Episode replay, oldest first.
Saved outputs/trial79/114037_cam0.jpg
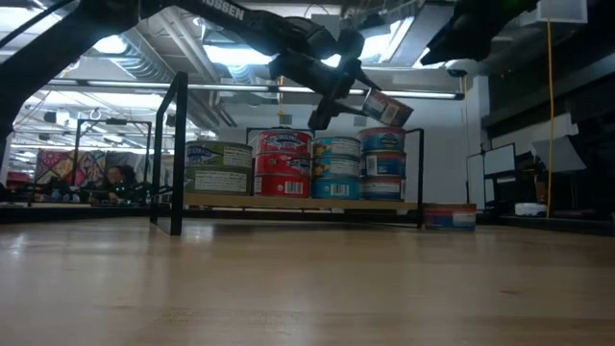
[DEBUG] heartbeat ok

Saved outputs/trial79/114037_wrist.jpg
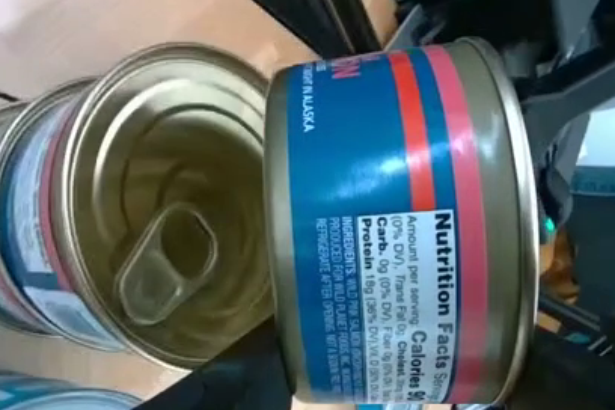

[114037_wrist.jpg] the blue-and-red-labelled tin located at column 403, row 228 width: 1.7 inches
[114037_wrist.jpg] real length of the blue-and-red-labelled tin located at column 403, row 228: 2.6 inches
